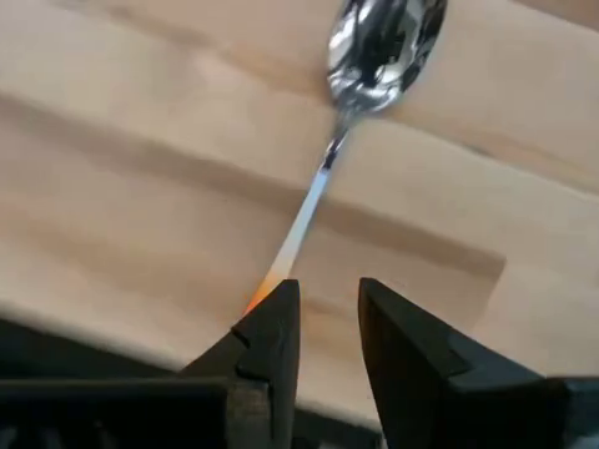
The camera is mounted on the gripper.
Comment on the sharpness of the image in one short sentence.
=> The image is rather soft and blurry, especially toward the left side.
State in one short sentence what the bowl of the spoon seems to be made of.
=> It seems to be made of shiny metal.
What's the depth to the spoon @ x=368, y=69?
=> It's roughly 150mm from the lens.
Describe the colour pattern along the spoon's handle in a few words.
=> Pale blue fading through white to orange
